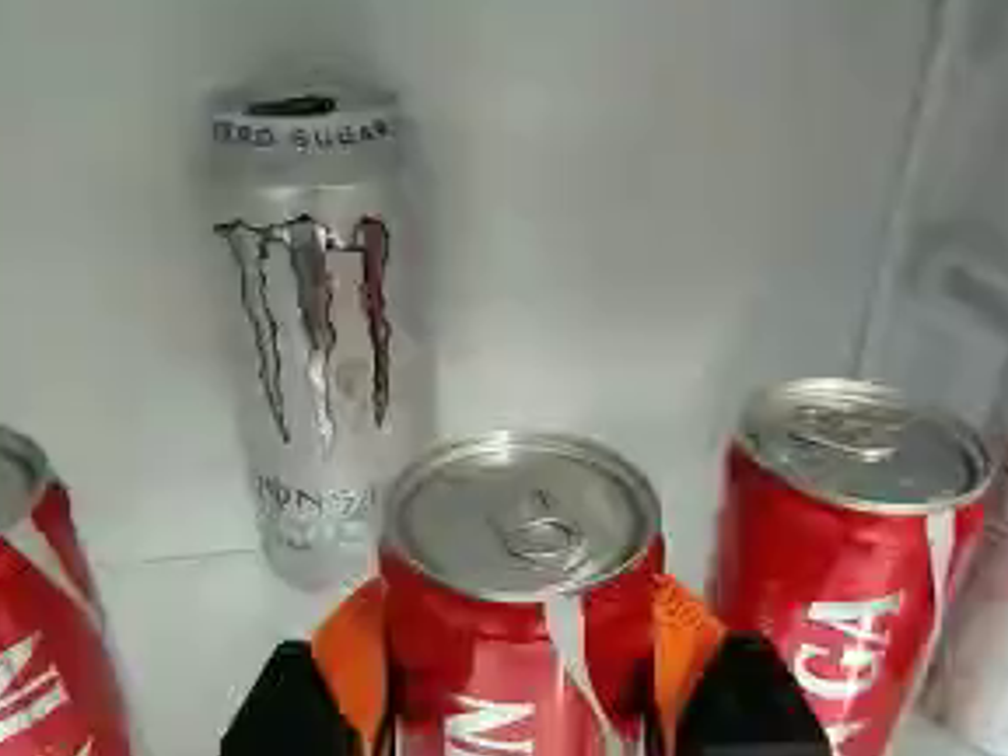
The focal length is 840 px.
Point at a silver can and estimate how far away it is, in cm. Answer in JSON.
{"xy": [306, 169], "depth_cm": 21.5}
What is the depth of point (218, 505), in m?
0.318
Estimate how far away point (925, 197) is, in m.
0.305
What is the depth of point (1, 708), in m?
0.167
